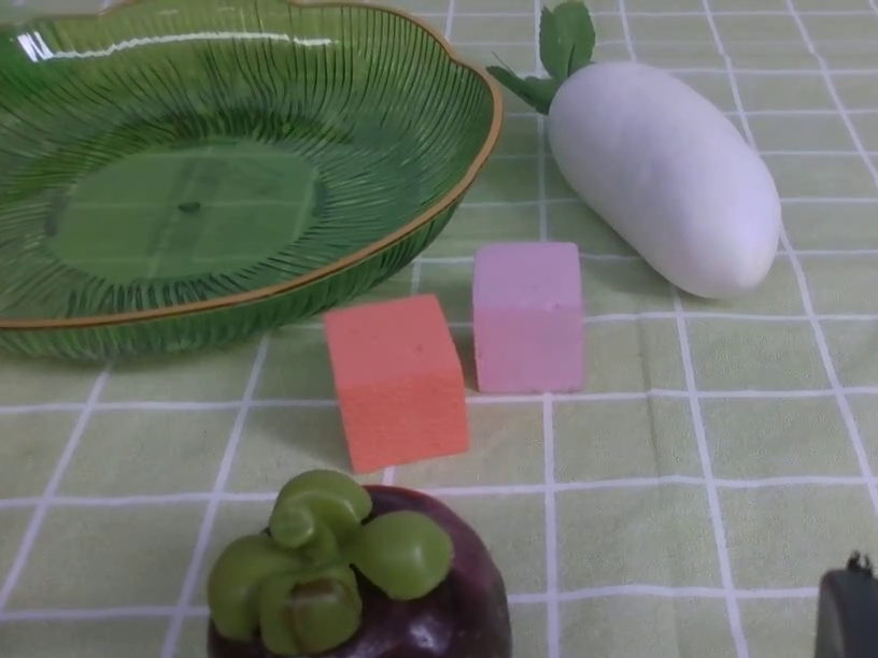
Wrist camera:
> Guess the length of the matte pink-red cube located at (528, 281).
1.9in
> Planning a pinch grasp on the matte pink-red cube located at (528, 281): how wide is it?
1.3in
